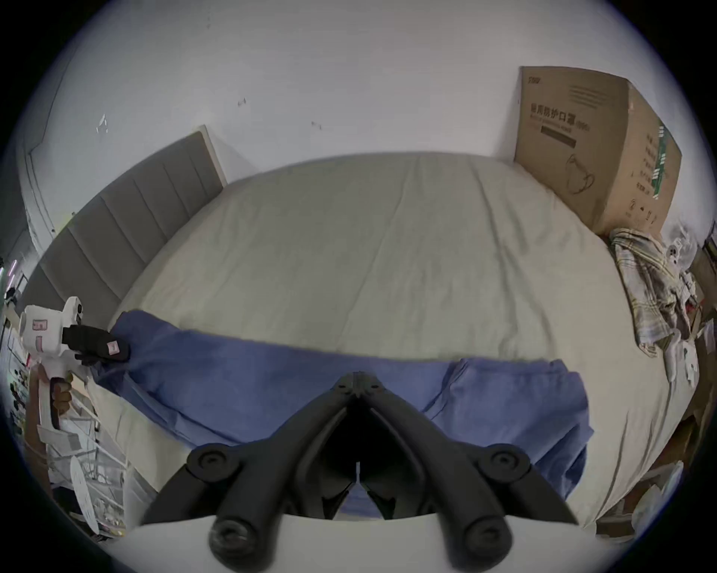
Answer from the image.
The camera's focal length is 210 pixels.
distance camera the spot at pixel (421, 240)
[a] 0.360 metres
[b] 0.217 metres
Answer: [a] 0.360 metres
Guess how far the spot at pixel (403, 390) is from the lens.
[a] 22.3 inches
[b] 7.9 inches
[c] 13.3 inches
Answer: [b] 7.9 inches
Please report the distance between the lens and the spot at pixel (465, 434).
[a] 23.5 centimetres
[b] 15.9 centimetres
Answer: [b] 15.9 centimetres
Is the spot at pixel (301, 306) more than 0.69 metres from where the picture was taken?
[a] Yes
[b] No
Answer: [b] No
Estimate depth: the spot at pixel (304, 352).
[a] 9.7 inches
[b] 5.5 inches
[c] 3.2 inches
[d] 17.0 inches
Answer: [a] 9.7 inches
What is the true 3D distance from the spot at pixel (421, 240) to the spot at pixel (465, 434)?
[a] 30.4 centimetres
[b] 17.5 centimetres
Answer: [a] 30.4 centimetres
